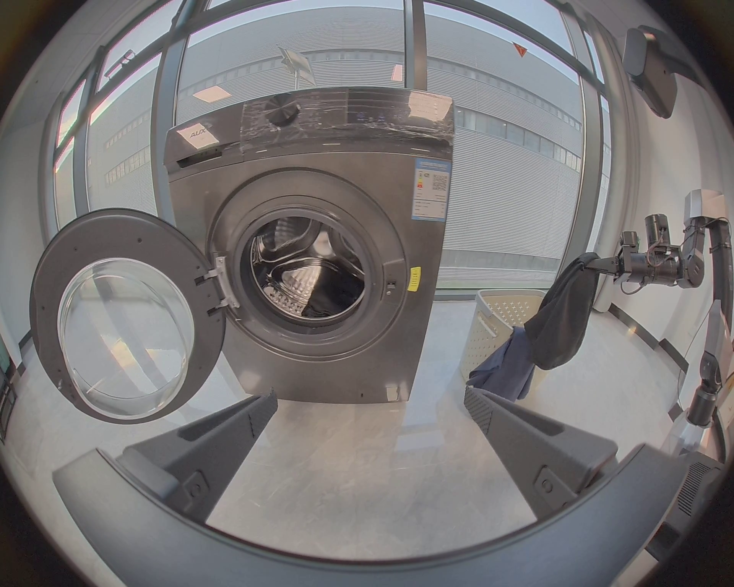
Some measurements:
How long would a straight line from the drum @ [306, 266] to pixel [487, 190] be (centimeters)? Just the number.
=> 115.9
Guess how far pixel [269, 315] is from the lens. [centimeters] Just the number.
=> 47.9
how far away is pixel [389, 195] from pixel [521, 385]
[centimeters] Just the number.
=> 61.4
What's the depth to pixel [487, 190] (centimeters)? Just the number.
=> 102.9
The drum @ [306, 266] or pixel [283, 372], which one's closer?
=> pixel [283, 372]
